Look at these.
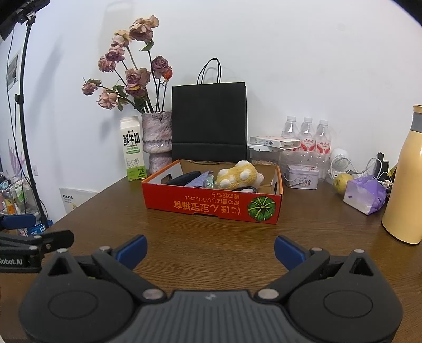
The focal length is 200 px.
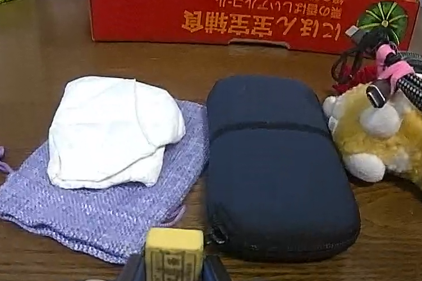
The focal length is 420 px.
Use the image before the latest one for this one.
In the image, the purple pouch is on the right.
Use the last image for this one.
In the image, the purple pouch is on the left.
